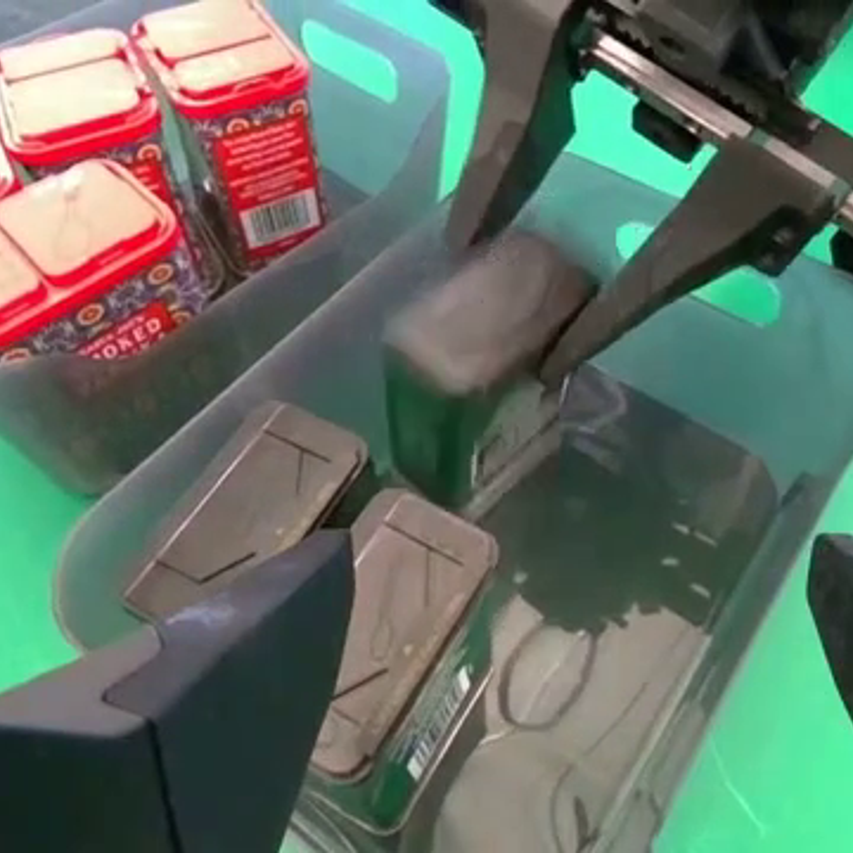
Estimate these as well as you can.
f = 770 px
(1) Compute the x-y correction (end-effector frame, no approach) needed to point the gripper at the red spice box at 53,276. In cm, please. Just the number. Count right and down as positive.
Solution: [-12.7, -2.6]
(2) Report the depth value at the red spice box at 53,276. In cm, please. Just the number.
Solution: 20.3
